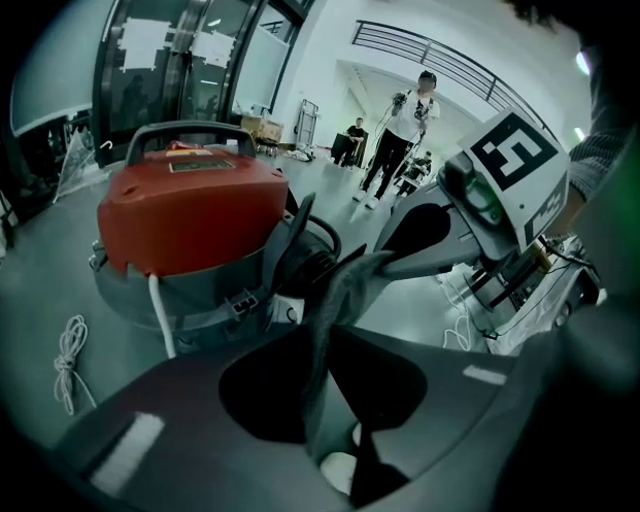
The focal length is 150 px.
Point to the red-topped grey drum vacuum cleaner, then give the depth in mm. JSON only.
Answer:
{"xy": [193, 213], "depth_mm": 82}

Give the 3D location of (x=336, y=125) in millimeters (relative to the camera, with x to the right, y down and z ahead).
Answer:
(522, -3963, 3858)

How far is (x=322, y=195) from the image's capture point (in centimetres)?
138.8

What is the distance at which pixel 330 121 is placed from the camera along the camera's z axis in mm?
3477

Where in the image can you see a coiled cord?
(65, 356)

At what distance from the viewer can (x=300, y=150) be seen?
2.69 metres

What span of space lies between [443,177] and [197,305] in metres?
0.27

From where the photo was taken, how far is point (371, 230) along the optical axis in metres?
1.21

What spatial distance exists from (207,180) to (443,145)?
7.75m

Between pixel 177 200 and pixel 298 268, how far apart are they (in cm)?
10.5

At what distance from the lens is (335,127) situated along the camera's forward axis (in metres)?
3.89

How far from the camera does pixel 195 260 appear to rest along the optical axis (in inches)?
3.90

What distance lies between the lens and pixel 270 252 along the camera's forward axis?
5.67 inches

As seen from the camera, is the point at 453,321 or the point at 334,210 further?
the point at 334,210

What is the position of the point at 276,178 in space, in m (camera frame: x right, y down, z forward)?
(-0.040, -0.072, 0.133)

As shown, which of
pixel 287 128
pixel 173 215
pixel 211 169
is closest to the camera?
pixel 173 215

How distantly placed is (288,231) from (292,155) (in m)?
2.80

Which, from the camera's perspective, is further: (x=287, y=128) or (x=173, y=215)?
(x=287, y=128)

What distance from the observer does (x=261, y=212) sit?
124 millimetres
